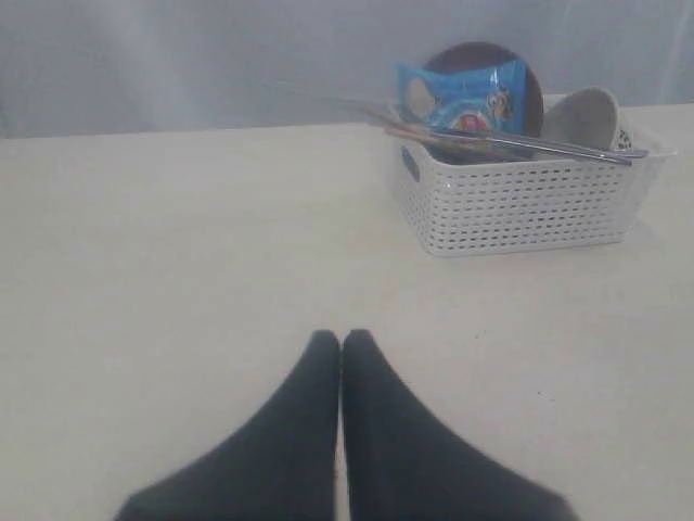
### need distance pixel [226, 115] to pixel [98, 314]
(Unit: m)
around 0.362 metres

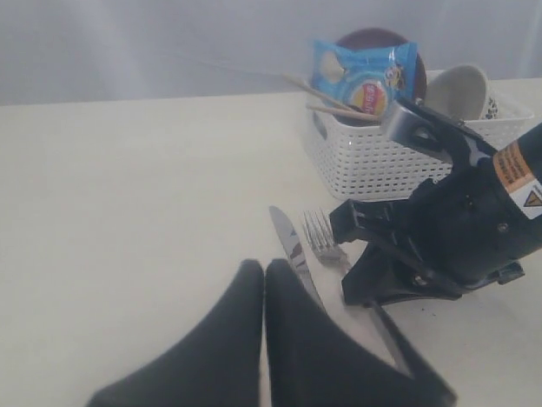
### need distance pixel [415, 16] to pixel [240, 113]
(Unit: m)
around 0.369 metres

